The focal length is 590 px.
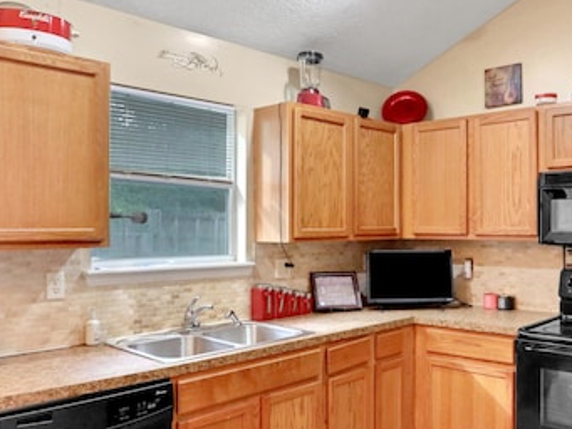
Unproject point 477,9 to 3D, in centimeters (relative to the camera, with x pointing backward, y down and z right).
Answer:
(-369, -132, 123)

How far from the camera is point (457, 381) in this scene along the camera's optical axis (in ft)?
10.8

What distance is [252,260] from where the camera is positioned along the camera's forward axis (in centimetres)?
357

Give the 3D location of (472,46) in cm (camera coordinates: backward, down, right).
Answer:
(-394, -116, 128)

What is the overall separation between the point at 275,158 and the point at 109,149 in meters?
0.92

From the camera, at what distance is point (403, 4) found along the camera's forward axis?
3.50m

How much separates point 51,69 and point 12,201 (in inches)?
21.5

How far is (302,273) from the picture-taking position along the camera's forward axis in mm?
3818

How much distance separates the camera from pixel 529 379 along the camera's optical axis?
2.92 meters

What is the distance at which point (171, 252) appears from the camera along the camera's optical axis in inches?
131

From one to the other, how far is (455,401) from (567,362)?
0.74 meters

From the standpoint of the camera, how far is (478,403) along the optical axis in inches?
125

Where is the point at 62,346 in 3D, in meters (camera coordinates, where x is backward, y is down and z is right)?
(-2.83, 0.60, -0.99)

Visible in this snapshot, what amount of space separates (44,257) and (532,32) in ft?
10.1

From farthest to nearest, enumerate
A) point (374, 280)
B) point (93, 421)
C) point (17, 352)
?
1. point (374, 280)
2. point (17, 352)
3. point (93, 421)

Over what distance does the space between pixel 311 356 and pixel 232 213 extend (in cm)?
104

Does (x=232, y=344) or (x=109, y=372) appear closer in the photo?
(x=109, y=372)

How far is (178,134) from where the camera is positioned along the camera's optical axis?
11.0 ft

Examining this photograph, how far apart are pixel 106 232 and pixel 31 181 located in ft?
1.19

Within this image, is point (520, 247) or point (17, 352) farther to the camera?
point (520, 247)

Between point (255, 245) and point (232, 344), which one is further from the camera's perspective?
point (255, 245)

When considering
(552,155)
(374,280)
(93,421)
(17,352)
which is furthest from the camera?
(374,280)

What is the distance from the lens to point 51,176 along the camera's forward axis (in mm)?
2498
